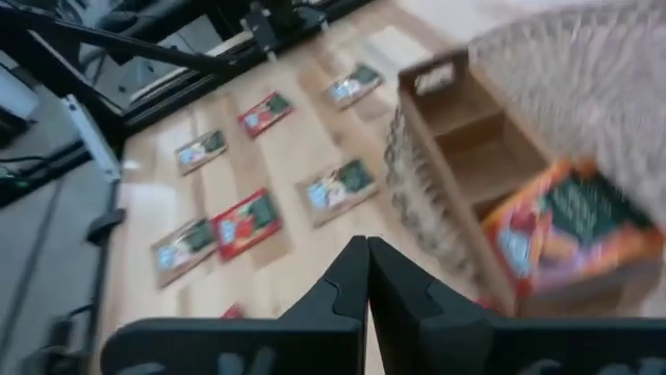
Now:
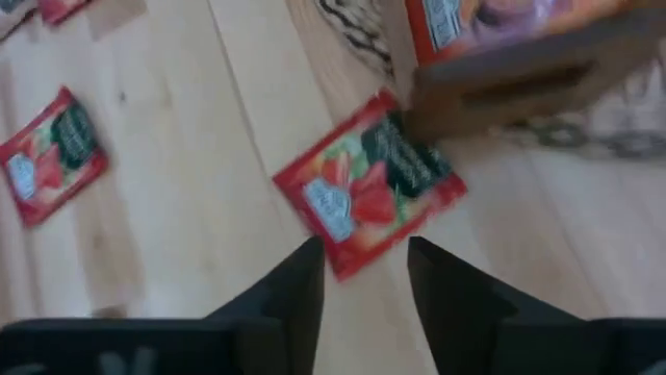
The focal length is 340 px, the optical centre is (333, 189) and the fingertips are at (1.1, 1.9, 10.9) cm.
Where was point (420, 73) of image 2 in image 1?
[521, 303]
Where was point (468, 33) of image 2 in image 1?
[536, 271]
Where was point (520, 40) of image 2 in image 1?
[572, 280]
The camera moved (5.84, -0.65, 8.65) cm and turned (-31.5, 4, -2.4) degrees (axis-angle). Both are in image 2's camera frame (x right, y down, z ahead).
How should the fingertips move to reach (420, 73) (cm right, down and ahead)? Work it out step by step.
Same point in image 1: (521, 303)
Lens distortion: small
Without the rotation = (521, 303) rotated by (31.5, -4, 2.4) degrees = (485, 117)
Disparity in x = 485 − 420 = 65 px
Pixels from centre = 485 − 333 = 152 px
Depth = (focal length × move right − pixels from centre × move ahead) / disparity = (340 × 5.84 − 152 × 8.65) / 65 = (1985.6 − 1314.8) / 65 = 670.8 / 65 = 10.3 cm
Right of the camera = (x − centre x) × depth / focal length = (420 − 333) × 10.3 / 340 = 2.6 cm
Down from the camera = (y − centre y) × depth / focal length = (73 − 189) × 10.3 / 340 = -3.5 cm
Offset = (right, down, depth) − fingertips = (2.6, -3.5, 10.3) − (1.1, 1.9, 10.9) = (1.5, -5.4, -0.6) cm
Would closing now pinch that exact spot? no
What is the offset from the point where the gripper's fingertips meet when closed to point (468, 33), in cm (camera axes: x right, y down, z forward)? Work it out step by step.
Same point in image 1: (536, 271)
Lens distortion: too large to triangulate
Depth by eye ≈ 11.2 cm
Right of the camera = (x − centre x) × depth / focal length = (468 − 333) × 11.2 / 340 = 4.4 cm
Down from the camera = (y − centre y) × depth / focal length = (33 − 189) × 11.2 / 340 = -5.1 cm
Offset = (right, down, depth) − fingertips = (4.4, -5.1, 11.2) − (1.1, 1.9, 10.9) = (3.3, -7.0, 0.3) cm
Would closing now pinch that exact spot? no
